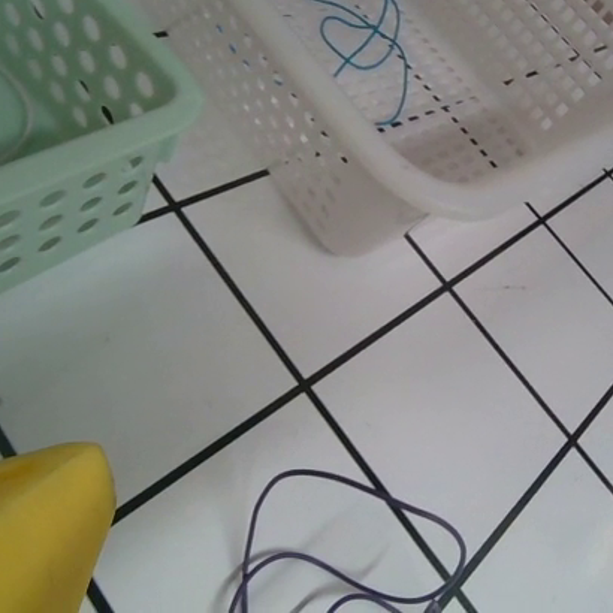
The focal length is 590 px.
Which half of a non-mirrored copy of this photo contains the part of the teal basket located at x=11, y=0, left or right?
left
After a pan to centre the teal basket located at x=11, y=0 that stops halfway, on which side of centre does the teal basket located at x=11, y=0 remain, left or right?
left
